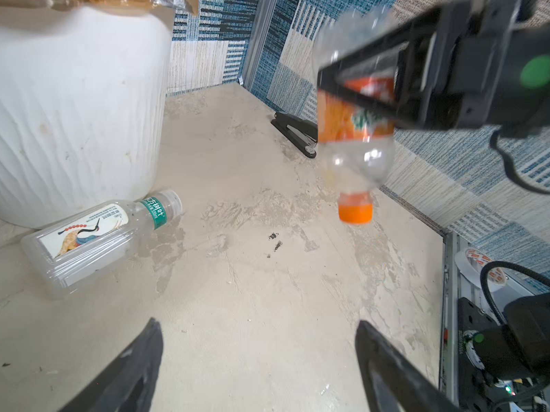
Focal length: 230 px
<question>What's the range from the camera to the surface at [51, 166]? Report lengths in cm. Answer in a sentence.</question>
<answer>From where the picture was taken, the surface at [51, 166] is about 20.0 cm away.</answer>
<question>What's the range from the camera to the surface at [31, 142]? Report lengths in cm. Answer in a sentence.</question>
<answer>From where the picture was taken, the surface at [31, 142] is about 17.7 cm away.</answer>
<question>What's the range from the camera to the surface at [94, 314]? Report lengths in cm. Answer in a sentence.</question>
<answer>From where the picture was taken, the surface at [94, 314] is about 23.8 cm away.</answer>
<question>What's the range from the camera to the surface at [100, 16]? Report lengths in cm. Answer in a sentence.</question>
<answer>From where the picture was taken, the surface at [100, 16] is about 14.6 cm away.</answer>
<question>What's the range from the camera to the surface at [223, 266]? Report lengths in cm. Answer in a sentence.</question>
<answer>From where the picture was taken, the surface at [223, 266] is about 33.0 cm away.</answer>
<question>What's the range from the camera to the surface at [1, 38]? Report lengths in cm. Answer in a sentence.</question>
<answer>From where the picture was taken, the surface at [1, 38] is about 12.3 cm away.</answer>
